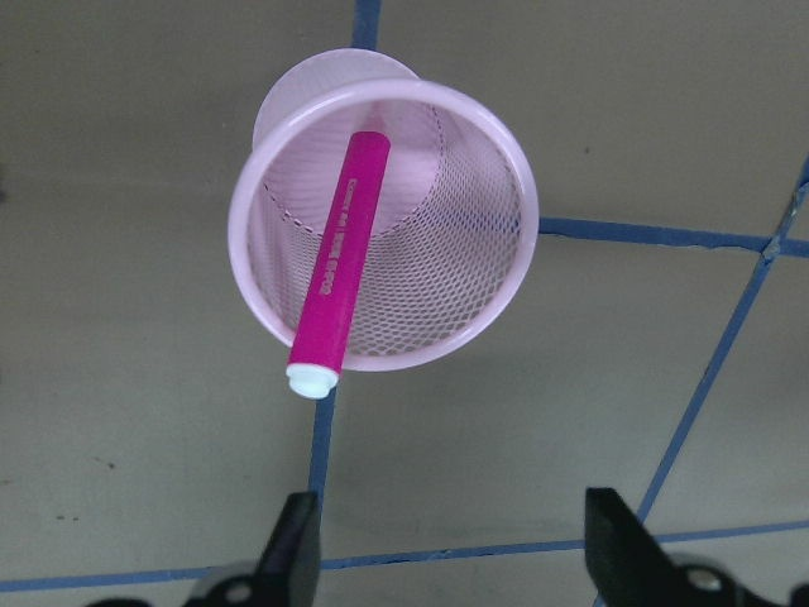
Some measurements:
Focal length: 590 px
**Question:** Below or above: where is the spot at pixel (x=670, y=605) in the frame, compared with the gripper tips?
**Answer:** Below

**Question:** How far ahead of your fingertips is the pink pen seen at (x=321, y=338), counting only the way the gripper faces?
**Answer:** 1.5cm

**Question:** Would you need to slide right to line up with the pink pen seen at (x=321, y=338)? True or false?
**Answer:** False

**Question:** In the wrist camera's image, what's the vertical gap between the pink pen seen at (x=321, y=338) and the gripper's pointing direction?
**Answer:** Up 4.6cm

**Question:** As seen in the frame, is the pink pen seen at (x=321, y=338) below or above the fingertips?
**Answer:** Above

